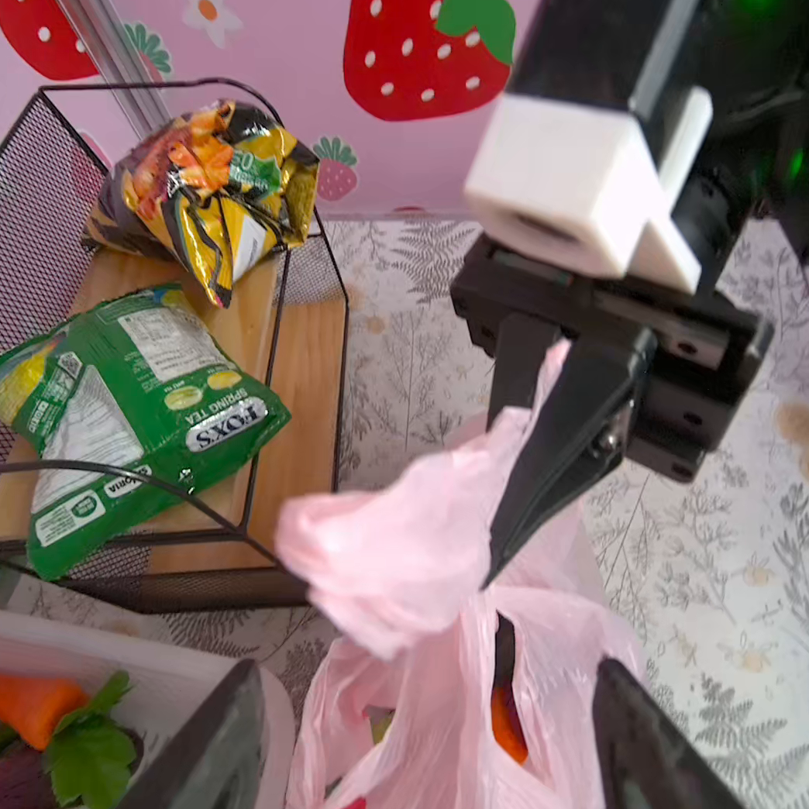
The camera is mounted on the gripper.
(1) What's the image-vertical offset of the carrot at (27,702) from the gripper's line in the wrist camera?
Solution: 23.8 cm down
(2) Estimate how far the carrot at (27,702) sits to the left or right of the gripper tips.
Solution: 26.3 cm to the left
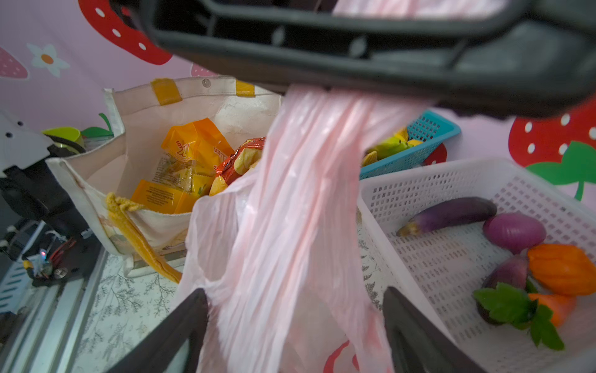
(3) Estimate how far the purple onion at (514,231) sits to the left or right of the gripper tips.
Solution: 36.6 cm to the right
